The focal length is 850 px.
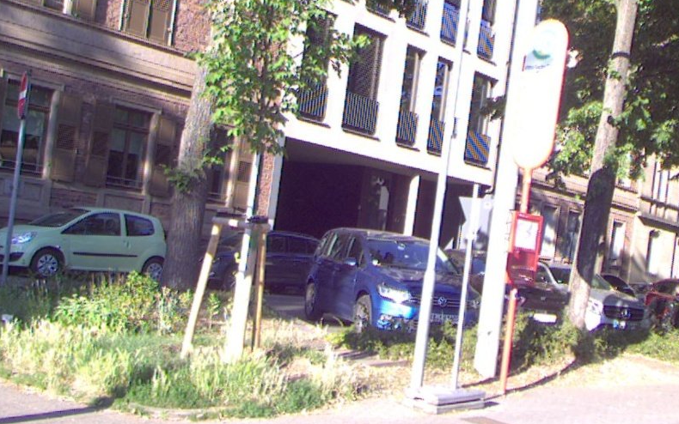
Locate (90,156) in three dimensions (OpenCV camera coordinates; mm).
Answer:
(-5961, -1263, 20850)

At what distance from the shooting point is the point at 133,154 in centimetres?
2595

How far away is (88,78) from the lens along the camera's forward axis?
20.8 m

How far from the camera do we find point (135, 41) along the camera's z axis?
21.5 metres

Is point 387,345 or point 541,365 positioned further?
point 541,365

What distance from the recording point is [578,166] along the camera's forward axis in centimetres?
1664

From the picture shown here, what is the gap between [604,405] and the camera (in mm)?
8899

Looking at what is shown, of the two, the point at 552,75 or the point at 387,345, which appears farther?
the point at 387,345

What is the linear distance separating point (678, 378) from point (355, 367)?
20.6 feet

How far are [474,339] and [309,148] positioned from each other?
18.0m

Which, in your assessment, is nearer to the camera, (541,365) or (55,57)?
(541,365)

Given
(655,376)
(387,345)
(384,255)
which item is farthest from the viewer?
(384,255)

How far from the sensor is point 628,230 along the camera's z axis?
41.3 m

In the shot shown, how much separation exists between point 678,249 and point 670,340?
33.4m

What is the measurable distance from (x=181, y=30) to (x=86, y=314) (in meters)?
14.9

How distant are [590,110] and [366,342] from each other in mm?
7754

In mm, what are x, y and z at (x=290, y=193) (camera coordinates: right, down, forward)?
(-1951, -701, 34039)

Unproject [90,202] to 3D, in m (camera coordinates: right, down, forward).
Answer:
(-6.02, -0.19, 21.04)

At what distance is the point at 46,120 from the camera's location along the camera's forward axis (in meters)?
20.4

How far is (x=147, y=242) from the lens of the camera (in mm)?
17779

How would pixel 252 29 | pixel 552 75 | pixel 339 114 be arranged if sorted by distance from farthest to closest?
pixel 339 114 → pixel 552 75 → pixel 252 29

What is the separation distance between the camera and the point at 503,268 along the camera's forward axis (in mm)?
10119

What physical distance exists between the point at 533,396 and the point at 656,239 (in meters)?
38.4
